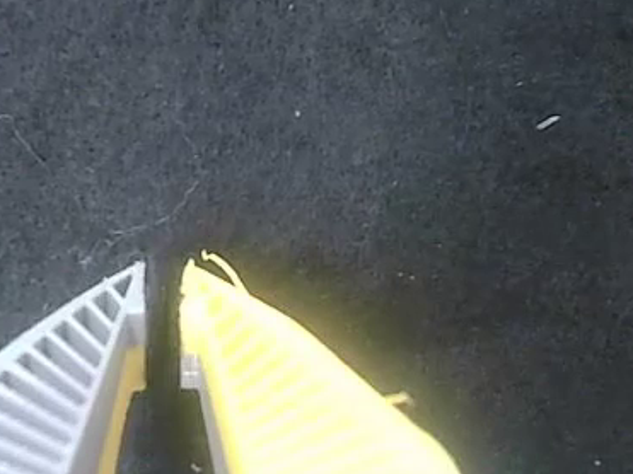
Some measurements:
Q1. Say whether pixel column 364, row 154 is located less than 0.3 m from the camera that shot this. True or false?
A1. True.

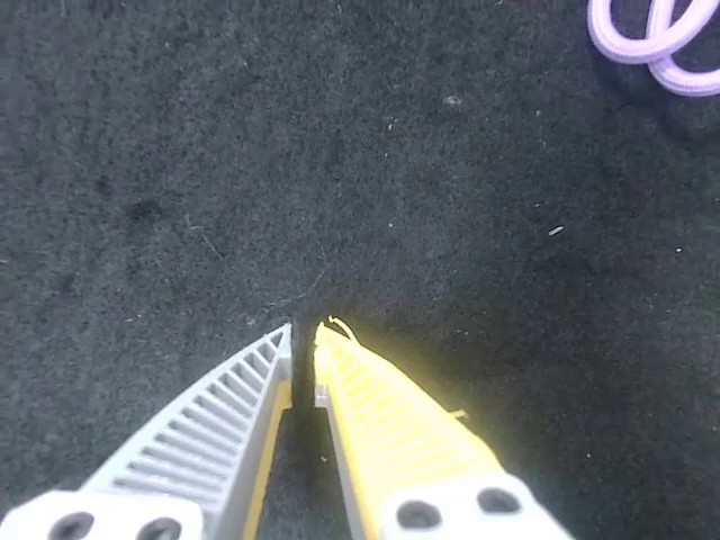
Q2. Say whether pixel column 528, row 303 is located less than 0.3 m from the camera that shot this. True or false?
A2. True.

